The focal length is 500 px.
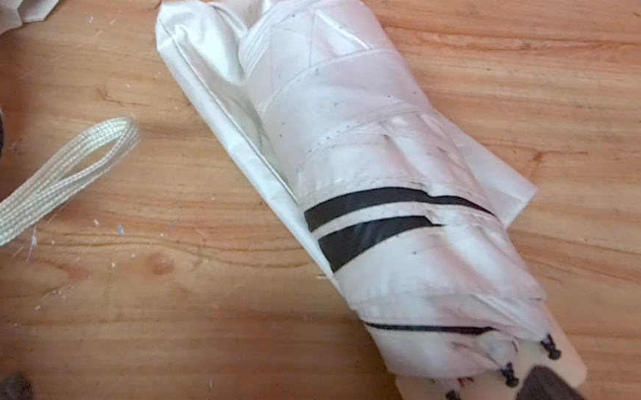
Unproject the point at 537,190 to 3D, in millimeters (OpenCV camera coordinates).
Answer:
(93, -6, 227)

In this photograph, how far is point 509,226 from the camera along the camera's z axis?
0.708ft

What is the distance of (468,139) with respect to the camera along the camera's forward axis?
0.737 feet

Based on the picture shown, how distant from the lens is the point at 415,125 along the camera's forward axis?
177 millimetres

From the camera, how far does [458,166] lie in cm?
17.6

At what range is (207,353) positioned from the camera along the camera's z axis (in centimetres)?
17.1

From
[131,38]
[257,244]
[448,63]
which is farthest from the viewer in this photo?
[448,63]

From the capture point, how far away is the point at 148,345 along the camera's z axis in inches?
6.67

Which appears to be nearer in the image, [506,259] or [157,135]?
[506,259]

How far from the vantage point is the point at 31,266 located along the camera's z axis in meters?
0.174

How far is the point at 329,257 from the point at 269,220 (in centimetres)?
3.5

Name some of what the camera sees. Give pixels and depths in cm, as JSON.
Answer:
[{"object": "sleeve", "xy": [193, 42], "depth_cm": 21.5}, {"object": "cream umbrella", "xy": [392, 173], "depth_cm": 16.5}]

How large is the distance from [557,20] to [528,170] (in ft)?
0.373

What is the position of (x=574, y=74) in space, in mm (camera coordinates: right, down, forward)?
(133, -64, 268)

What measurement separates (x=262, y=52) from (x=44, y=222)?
10.4cm

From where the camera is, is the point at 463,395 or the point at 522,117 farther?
the point at 522,117

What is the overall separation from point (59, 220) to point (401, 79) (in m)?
0.138

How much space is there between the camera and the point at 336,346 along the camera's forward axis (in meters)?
0.180
